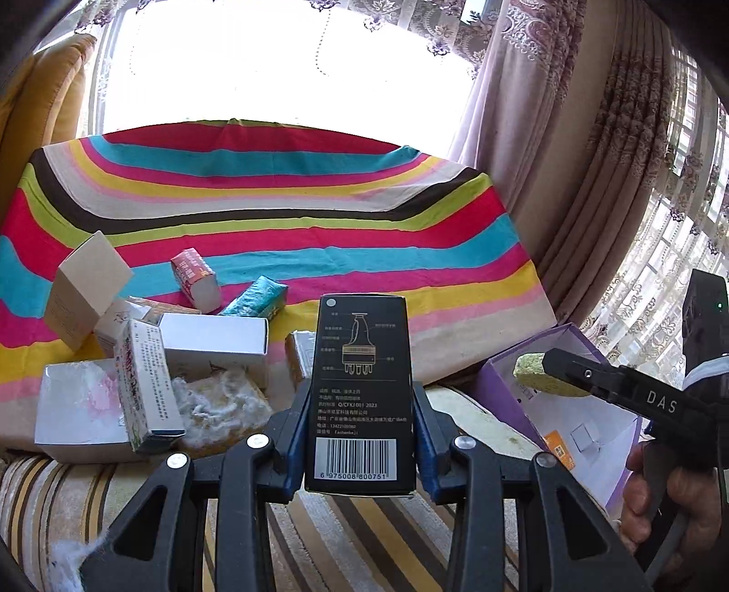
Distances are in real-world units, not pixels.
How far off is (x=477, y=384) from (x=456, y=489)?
0.825 ft

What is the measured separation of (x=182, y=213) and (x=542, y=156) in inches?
35.51

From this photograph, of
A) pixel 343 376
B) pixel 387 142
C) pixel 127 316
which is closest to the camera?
pixel 343 376

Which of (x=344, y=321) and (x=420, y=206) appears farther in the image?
(x=420, y=206)

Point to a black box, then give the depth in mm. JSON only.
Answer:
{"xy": [360, 392], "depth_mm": 97}

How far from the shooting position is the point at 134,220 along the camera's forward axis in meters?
0.323

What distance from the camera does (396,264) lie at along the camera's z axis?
1.299 ft

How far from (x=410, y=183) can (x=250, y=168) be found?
0.368 meters

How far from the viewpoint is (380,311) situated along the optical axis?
11.7cm

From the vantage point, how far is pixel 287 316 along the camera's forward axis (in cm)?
26.3

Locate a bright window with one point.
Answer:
(274,68)

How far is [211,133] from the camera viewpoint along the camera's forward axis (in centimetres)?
45.8

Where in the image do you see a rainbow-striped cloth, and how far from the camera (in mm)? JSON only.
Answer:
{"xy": [274, 219], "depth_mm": 417}

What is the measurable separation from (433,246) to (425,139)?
0.476m

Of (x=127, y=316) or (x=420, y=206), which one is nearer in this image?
(x=127, y=316)

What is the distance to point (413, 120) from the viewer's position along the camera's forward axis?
661mm

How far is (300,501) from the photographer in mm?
117

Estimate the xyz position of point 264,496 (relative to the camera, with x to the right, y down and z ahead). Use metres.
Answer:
(-0.027, 0.051, 0.063)

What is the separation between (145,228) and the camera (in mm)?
319

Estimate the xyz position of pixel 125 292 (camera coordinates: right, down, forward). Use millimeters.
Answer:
(-249, -24, 222)
